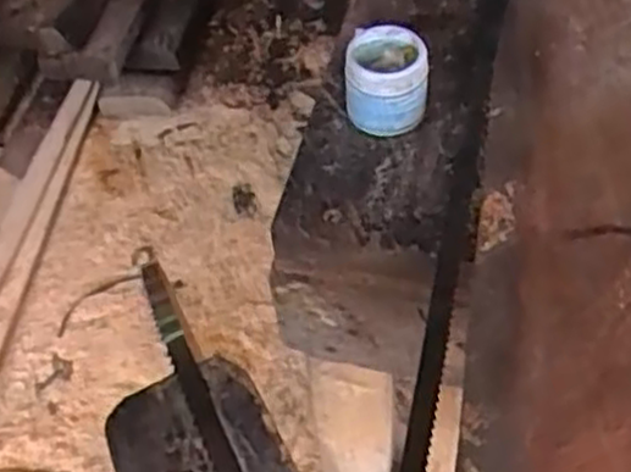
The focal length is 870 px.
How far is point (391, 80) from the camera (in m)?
0.72
